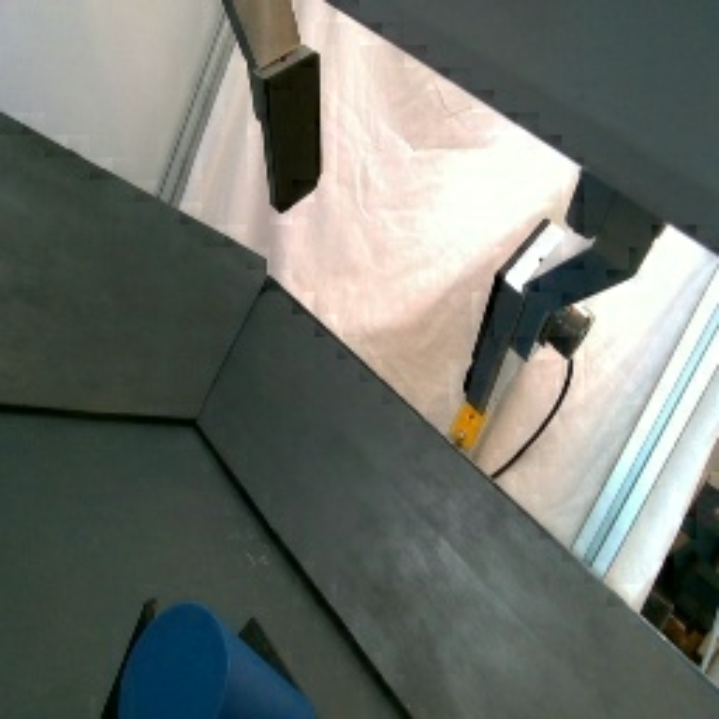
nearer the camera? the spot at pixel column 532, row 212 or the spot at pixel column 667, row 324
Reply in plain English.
The spot at pixel column 667, row 324, it seems.
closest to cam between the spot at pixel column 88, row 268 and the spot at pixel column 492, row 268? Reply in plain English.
The spot at pixel column 88, row 268 is in front.
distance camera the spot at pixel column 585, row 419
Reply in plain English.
Roughly 53.8 centimetres from the viewpoint.
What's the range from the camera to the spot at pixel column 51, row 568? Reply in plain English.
I'd estimate 29.6 centimetres.
